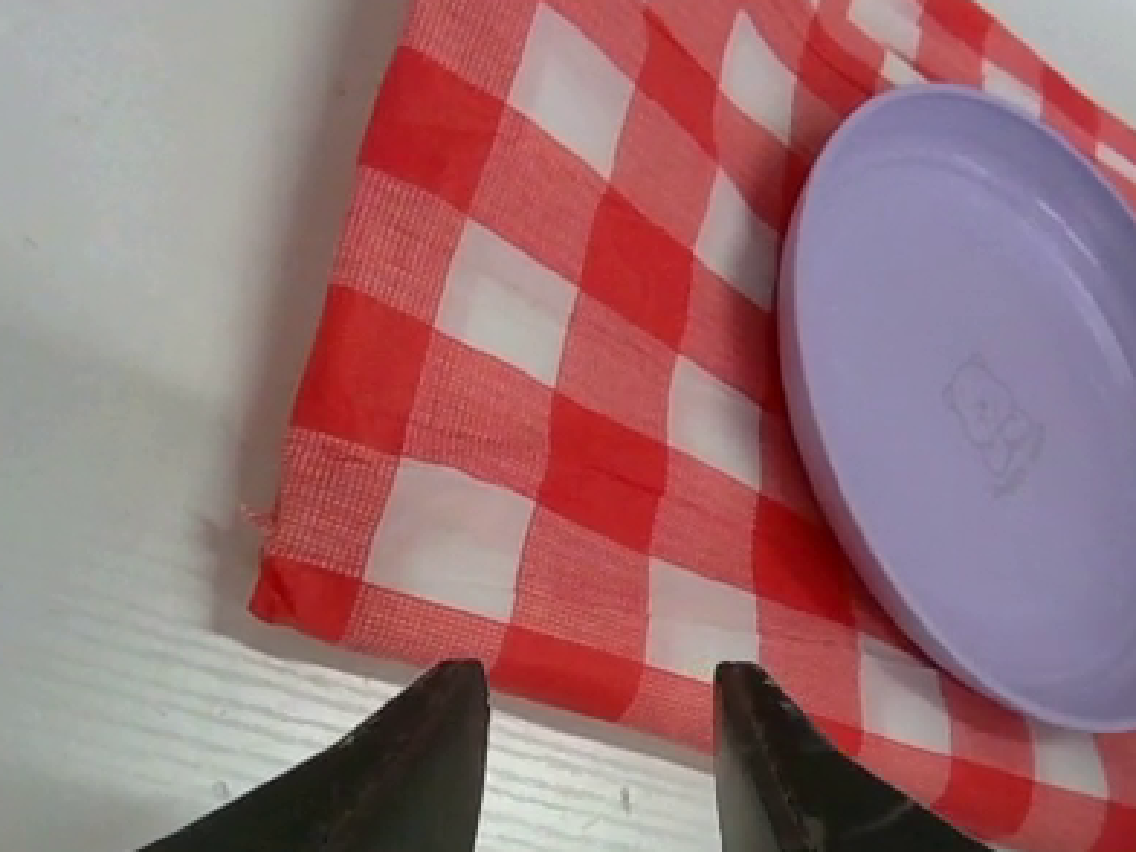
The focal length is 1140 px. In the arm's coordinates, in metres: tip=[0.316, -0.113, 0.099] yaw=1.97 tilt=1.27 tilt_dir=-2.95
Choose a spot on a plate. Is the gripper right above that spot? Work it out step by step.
Plate: at (1009, 415)
Where the gripper would land: (369, 772)
Error right in the image ≈ 0.193 m
Error up in the image ≈ 0.123 m
Image right, in the arm's axes = (cos(yaw), sin(yaw)) = (cos(1.97), sin(1.97)) = (-0.389, 0.921)
Image up, in the arm's axes = (-sin(yaw), cos(yaw)) = (-0.921, -0.389)
Move = error right * image right + error up * image up = 0.193 * (-0.389, 0.921) + 0.123 * (-0.921, -0.389) = (-0.188, 0.130) m
Goal = tip + move = (0.316, -0.113) + (-0.188, 0.130) = (0.128, 0.017) m
Length of the move = sqrt((-0.188)^2 + 0.130^2) = 0.229 m
Lined up (within 0.02 m)? 0.229 >= 0.02, so no
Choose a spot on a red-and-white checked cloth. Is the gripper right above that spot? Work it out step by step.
Red-and-white checked cloth: at (546, 482)
Where the gripper would land: (369, 772)
Error right in the image ≈ 0.027 m
Error up in the image ≈ 0.060 m
Image right, in the arm's axes = (cos(yaw), sin(yaw)) = (cos(1.97), sin(1.97)) = (-0.389, 0.921)
Image up, in the arm's axes = (-sin(yaw), cos(yaw)) = (-0.921, -0.389)
Move = error right * image right + error up * image up = 0.027 * (-0.389, 0.921) + 0.060 * (-0.921, -0.389) = (-0.066, 0.002) m
Goal = tip + move = (0.316, -0.113) + (-0.066, 0.002) = (0.250, -0.111) m
Length of the move = sqrt((-0.066)^2 + 0.002^2) = 0.066 m
Lined up (within 0.02 m)? 0.066 >= 0.02, so no
